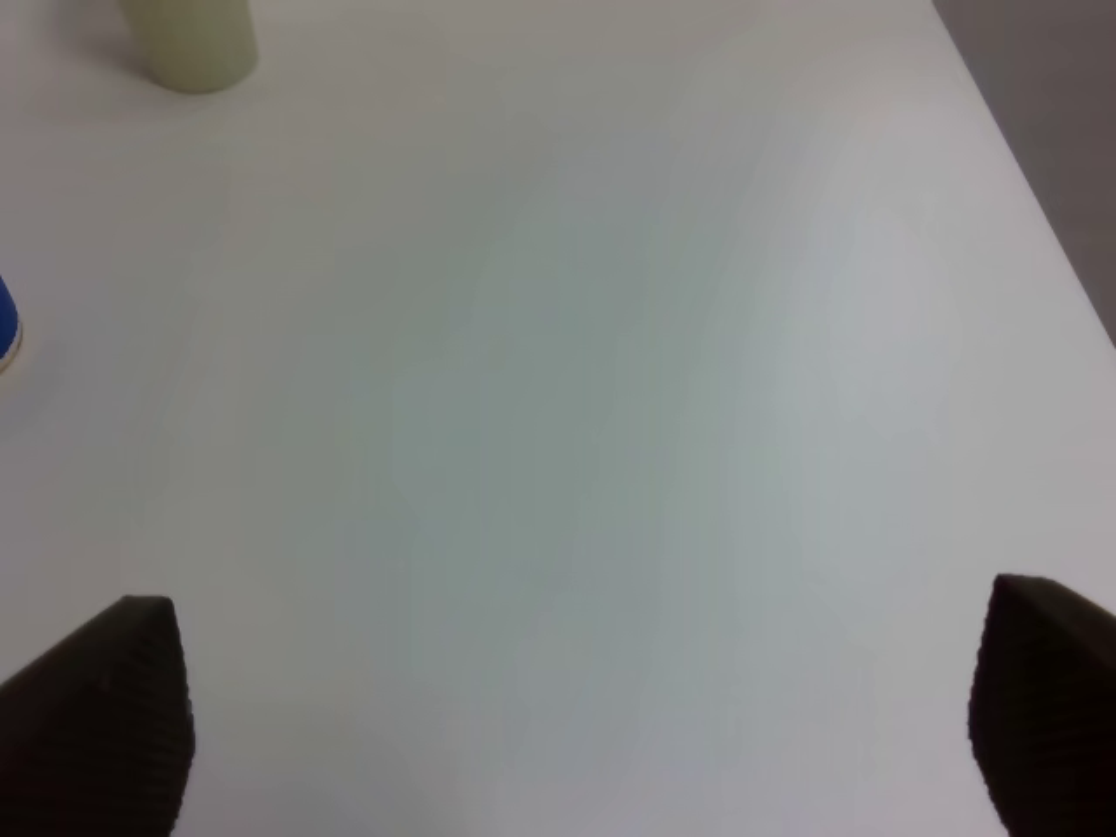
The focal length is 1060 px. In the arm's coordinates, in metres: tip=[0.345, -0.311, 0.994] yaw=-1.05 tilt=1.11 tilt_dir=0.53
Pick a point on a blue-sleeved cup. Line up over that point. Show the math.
Blue-sleeved cup: at (6, 323)
Where the gripper would land: below the picture
Gap right in the picture ≈ -0.202 m
Gap up in the picture ≈ 0.233 m
Picture right, in the arm's axes = (cos(yaw), sin(yaw)) = (cos(-1.05), sin(-1.05)) = (0.498, -0.867)
Picture up, in the arm's axes = (-sin(yaw), cos(yaw)) = (0.867, 0.498)
Move = gap right × picture right + gap up × picture up = -0.202 × (0.498, -0.867) + 0.233 × (0.867, 0.498) = (0.101, 0.291) m
New position = tip + move = (0.345, -0.311) + (0.101, 0.291) = (0.446, -0.020) m
Length of the move = √(0.101² + 0.291²) = 0.308 m
Lined up to begin with (within 0.02 m)? 0.308 ≥ 0.02, so no
